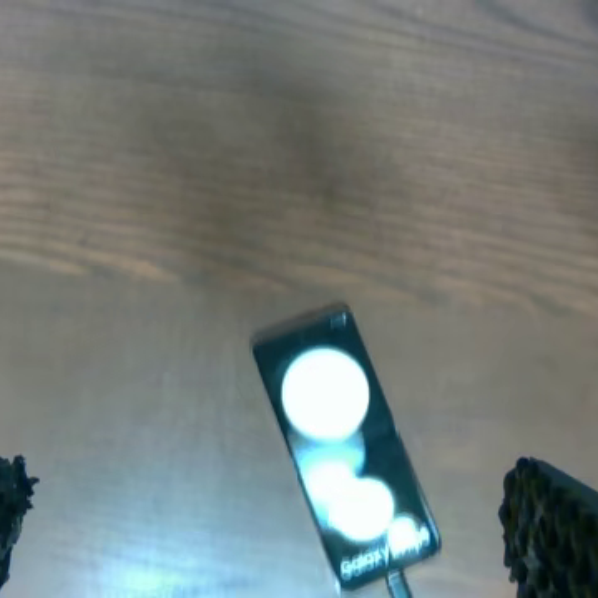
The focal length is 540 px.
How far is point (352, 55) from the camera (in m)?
0.397
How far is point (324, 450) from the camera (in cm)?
33.7
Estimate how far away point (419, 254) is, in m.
0.371
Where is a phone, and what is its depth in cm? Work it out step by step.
Position in the image: (374, 524)
Endpoints: (296, 464), (395, 425)
Size in the image = √((395 - 296)² + (464 - 425)²) = 106 px
Real size ≈ 6.7 cm
Depth = focal length · real size / size in the image = 540 · 6.7 / 106 = 34.1 cm
